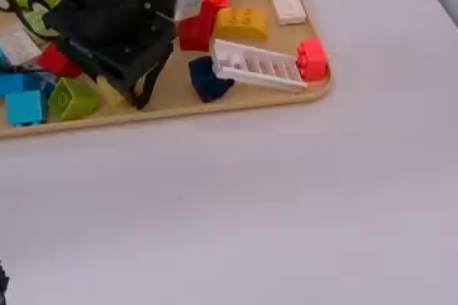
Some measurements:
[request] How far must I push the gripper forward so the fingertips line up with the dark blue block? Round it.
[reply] 0.37 metres.
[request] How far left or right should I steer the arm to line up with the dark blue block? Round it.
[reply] 0.03 metres to the left.
